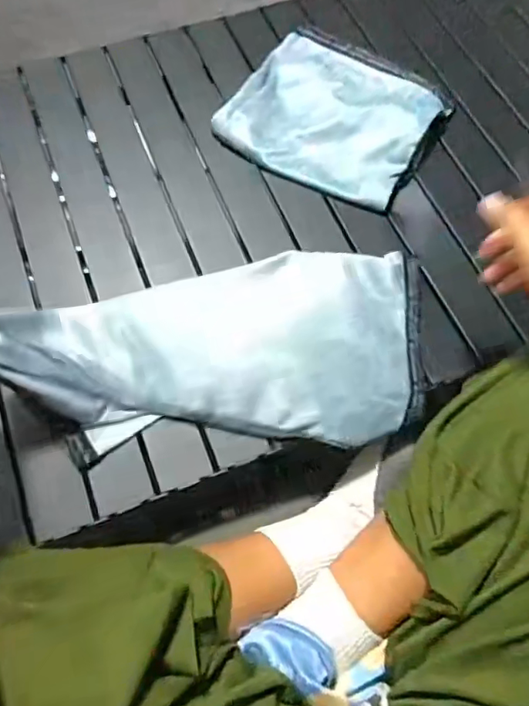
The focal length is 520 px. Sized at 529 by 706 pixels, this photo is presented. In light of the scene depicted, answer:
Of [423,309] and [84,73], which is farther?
[84,73]

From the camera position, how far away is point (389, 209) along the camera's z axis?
2.030 ft

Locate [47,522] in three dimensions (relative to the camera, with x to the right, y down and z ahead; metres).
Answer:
(-0.199, 0.154, 0.467)

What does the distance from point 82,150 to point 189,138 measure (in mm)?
133

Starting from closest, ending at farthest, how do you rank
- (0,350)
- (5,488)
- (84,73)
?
(0,350), (5,488), (84,73)

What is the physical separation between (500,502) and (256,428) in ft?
0.69

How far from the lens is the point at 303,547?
520 mm

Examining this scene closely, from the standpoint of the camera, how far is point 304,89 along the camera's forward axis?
2.169 ft

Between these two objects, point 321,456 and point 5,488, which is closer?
point 5,488

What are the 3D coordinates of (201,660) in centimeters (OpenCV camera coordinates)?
(-4.9, 23.1, 40.1)

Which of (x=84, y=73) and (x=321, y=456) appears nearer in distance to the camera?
(x=321, y=456)

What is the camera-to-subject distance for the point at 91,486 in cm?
47.8

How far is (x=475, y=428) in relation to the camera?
16.96 inches

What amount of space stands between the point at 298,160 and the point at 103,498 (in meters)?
0.44

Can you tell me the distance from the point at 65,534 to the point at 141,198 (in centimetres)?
37.3

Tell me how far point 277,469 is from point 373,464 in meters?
0.10

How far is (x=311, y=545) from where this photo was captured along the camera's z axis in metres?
0.52

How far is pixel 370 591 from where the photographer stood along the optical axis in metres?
0.48

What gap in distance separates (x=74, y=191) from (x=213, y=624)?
480 millimetres

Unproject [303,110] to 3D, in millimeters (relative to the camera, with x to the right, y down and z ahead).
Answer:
(49, -309, 647)

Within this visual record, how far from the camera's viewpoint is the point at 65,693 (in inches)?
13.09

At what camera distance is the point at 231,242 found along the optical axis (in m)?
0.58

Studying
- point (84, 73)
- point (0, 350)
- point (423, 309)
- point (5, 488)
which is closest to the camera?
point (0, 350)
